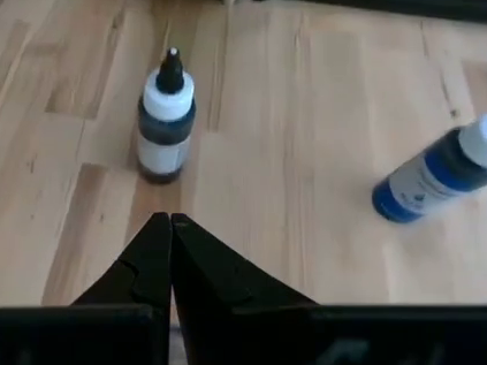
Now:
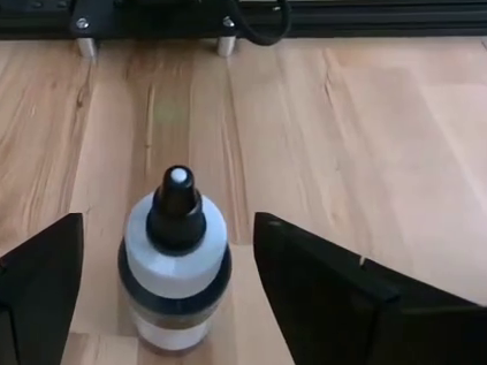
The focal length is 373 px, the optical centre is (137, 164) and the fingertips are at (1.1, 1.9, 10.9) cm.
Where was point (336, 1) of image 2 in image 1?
out of view
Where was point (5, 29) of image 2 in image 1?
out of view
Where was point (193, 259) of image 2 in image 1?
[177, 98]
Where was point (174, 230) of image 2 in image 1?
[168, 76]
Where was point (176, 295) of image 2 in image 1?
[167, 117]
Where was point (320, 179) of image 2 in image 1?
[273, 97]
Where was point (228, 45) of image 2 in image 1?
out of view
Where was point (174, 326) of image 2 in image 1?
[163, 141]
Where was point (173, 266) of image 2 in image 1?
[167, 100]
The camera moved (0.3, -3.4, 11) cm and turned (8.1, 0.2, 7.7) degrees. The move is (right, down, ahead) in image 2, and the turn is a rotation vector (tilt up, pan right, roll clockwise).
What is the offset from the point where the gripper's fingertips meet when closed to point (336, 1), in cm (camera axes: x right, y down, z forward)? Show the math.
Match in image 1: out of view, so can't triangulate
Depth by eye ~ 28.4 cm
Right of the camera ~ 15.4 cm
Down from the camera ~ -12.5 cm
From the fingertips = (right, down, depth) - fingertips = (15.4, -12.5, 28.4) - (1.1, 1.9, 10.9) = (14.3, -14.4, 17.5) cm
Would closing now pinch that exact spot? no
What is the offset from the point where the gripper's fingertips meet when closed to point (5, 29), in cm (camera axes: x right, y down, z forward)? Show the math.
Match in image 1: out of view, so can't triangulate
Depth by eye ~ 30.1 cm
Right of the camera ~ -10.8 cm
Down from the camera ~ -11.0 cm
From the fingertips = (right, down, depth) - fingertips = (-10.8, -11.0, 30.1) - (1.1, 1.9, 10.9) = (-11.9, -12.9, 19.2) cm
Would closing now pinch that exact spot? no
